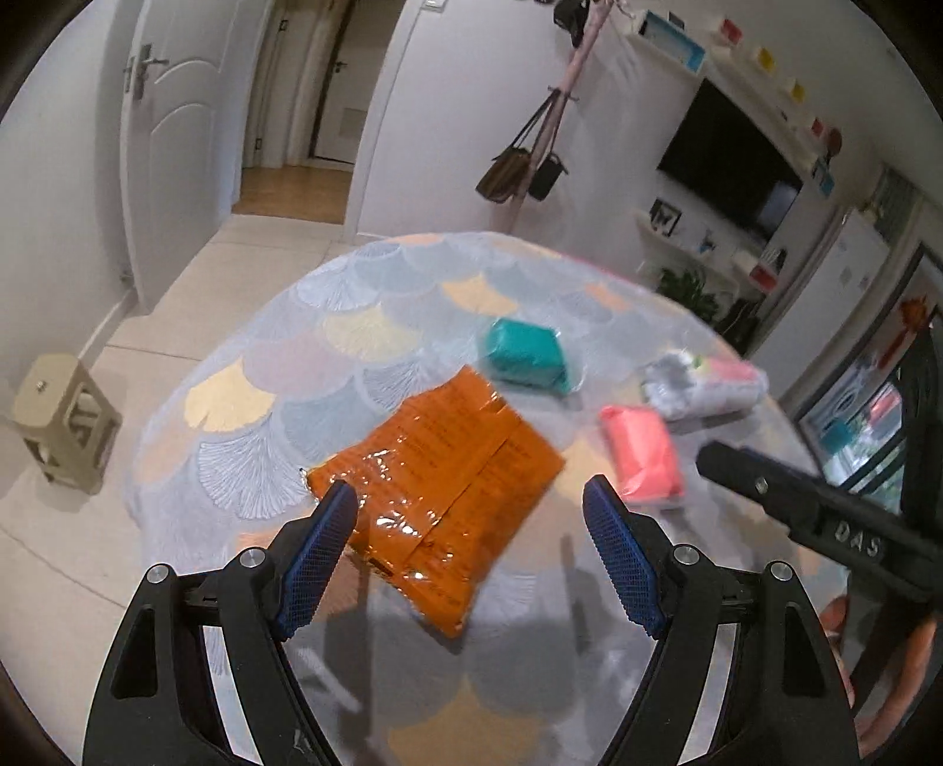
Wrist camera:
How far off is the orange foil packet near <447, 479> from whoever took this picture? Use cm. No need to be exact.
Roughly 14 cm.
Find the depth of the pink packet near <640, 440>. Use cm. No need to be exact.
Roughly 18 cm.
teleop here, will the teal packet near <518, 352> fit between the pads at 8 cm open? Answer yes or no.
Yes.
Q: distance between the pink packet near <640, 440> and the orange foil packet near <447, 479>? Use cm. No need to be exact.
Roughly 11 cm.
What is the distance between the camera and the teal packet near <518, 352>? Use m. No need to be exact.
Roughly 0.19 m.
